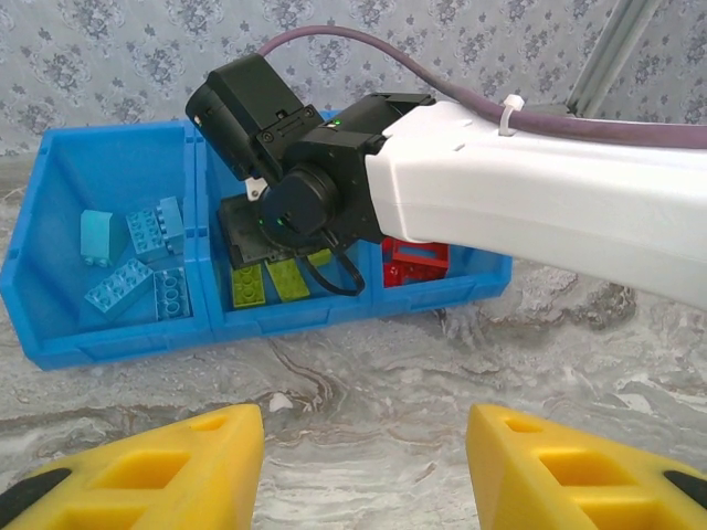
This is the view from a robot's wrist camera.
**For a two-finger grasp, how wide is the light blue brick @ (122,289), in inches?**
Approx. 1.5 inches.

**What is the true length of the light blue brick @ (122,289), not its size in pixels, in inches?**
Approx. 2.4 inches.

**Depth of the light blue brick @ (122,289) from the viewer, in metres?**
Approx. 0.441 metres.

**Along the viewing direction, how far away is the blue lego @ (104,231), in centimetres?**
Approx. 46.6 centimetres.

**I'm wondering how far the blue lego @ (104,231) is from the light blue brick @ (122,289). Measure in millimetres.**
Approx. 75 millimetres.

